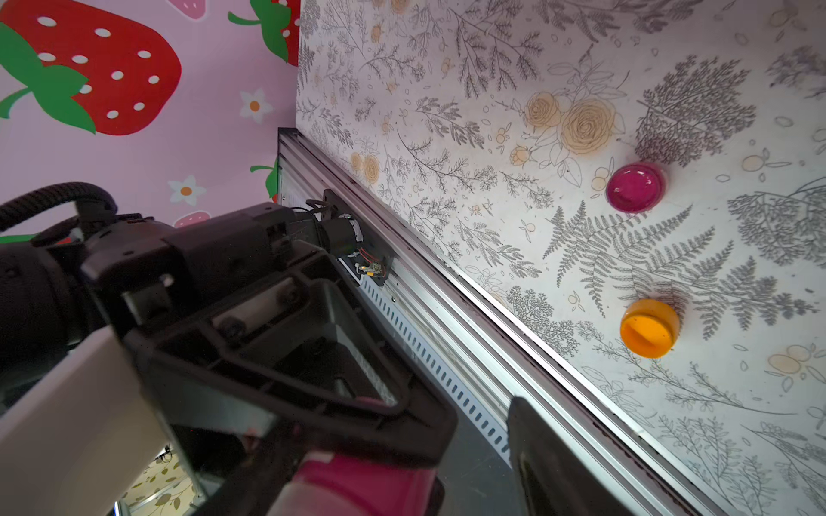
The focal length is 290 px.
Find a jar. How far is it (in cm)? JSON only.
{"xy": [371, 485], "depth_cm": 6.9}
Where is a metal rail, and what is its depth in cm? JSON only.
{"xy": [470, 313], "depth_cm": 37.3}
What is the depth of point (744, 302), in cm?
19.4
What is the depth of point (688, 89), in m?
0.191
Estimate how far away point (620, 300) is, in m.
0.246
